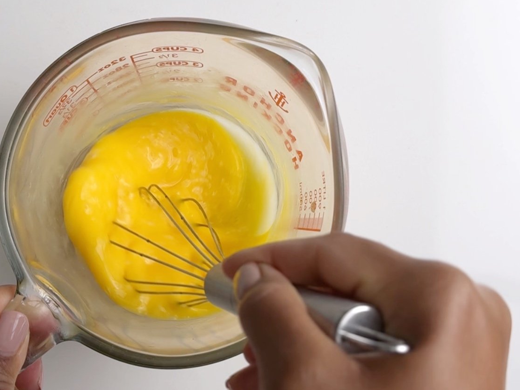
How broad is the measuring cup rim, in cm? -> around 14.0 centimeters
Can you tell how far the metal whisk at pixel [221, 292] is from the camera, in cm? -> around 31.2 centimeters
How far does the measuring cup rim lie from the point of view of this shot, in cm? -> around 35.7 centimeters
